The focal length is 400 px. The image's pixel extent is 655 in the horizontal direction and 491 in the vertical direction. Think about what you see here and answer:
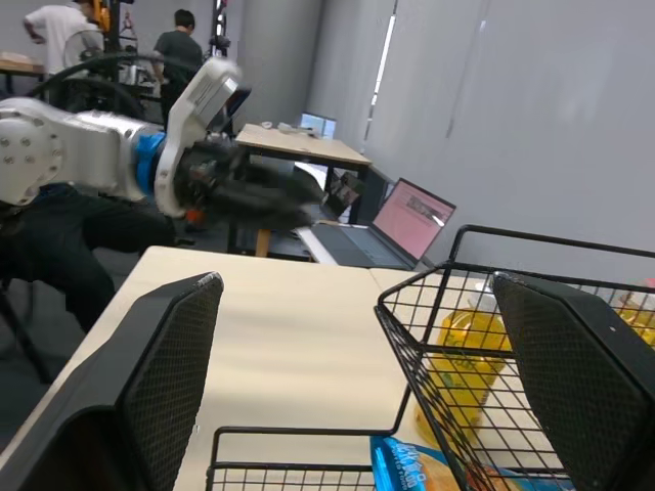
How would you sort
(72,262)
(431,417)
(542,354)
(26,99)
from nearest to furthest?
(542,354)
(431,417)
(26,99)
(72,262)

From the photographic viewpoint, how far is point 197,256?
675 mm

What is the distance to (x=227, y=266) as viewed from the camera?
2.158ft

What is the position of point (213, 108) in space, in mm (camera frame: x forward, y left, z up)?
(279, 82, 99)

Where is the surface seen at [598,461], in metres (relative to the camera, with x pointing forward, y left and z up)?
(0.067, -0.045, -0.036)

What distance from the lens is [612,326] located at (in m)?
0.07

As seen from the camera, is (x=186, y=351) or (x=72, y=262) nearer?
(x=186, y=351)

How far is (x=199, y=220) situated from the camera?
311 mm

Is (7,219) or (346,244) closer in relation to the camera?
(7,219)

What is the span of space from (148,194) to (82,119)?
0.07 metres

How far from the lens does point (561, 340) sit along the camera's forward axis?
0.07 m

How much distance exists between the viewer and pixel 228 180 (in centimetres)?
29.4

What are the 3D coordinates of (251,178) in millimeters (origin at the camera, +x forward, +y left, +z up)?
(323, 63, 58)

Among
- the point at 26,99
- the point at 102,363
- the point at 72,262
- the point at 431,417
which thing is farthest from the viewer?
the point at 72,262

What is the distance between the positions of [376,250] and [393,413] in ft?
2.56

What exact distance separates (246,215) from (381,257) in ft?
2.78

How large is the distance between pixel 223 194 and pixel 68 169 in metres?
0.12

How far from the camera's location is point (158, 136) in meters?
0.30

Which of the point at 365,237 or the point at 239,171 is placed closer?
the point at 239,171

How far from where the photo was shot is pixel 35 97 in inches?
12.53

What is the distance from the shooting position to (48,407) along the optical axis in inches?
2.19

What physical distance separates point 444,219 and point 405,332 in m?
0.88
